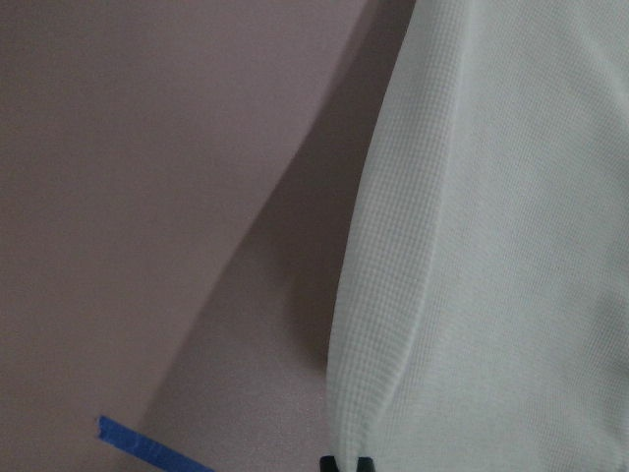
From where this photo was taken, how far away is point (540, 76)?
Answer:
Point (540, 76) sits about 9.6 in away.
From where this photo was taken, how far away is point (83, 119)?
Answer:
Point (83, 119) sits about 7.7 in away.
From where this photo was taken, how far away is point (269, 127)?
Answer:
Point (269, 127) sits about 8.5 in away.
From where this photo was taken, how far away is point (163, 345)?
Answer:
Point (163, 345) sits about 8.2 in away.
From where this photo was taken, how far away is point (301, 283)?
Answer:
Point (301, 283) sits about 8.7 in away.
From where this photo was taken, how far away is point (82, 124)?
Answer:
Point (82, 124) sits about 7.7 in away.
